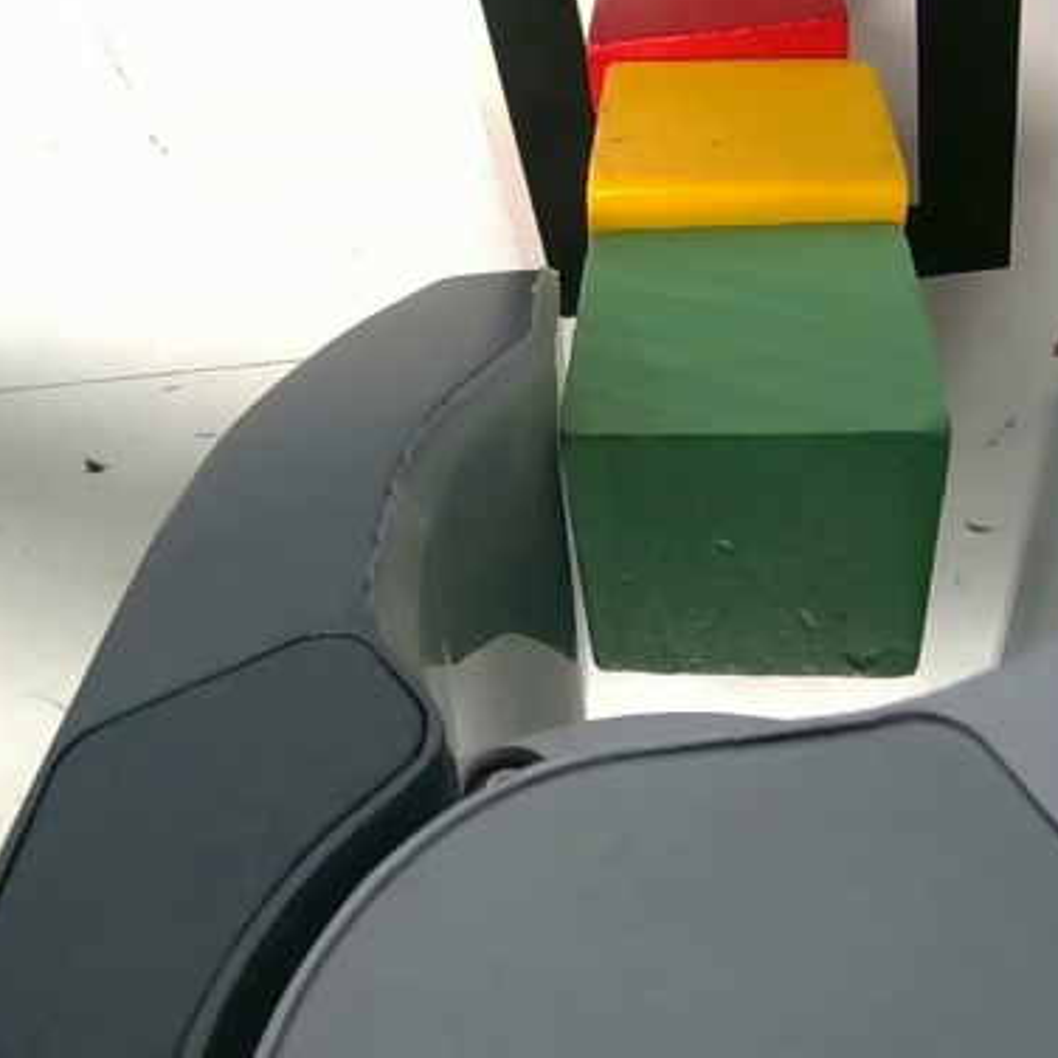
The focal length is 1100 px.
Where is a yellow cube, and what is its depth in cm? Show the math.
Position in the image: (738, 142)
Edges: (596, 148), (897, 141)
Span in pixels = sqrt((897 - 596)^2 + (148 - 141)^2) = 301 px
Actual span ≈ 3.9 cm
Depth = focal length * actual span / span in pixels = 1100 * 3.9 / 301 = 14.3 cm
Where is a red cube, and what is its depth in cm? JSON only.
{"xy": [744, 1], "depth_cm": 17.5}
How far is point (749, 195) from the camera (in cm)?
13.8
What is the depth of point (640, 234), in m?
0.141
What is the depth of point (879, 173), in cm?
13.7
